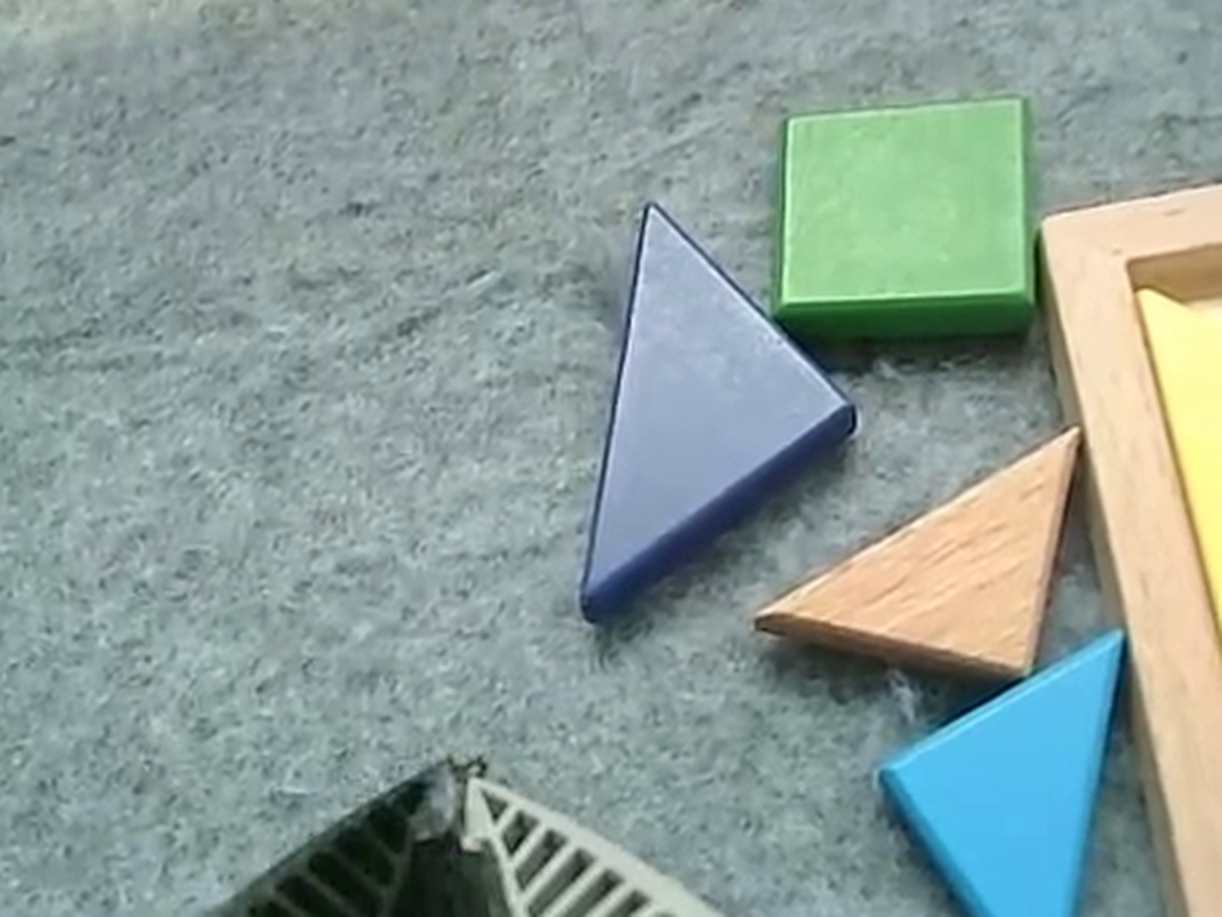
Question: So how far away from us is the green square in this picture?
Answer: 16.9 cm

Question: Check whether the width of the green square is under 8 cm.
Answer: yes

